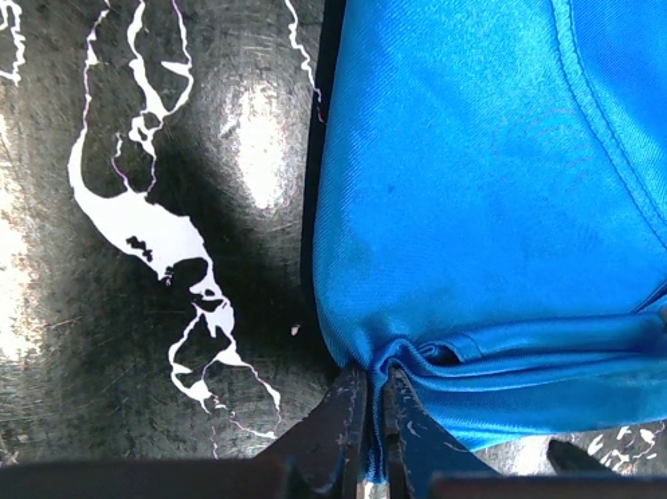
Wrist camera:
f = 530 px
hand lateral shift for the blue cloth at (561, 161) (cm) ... 5.2 right
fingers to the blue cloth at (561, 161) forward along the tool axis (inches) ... 1.9
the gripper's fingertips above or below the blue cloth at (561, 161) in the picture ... below
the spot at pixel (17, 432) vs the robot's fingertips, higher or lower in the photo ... lower
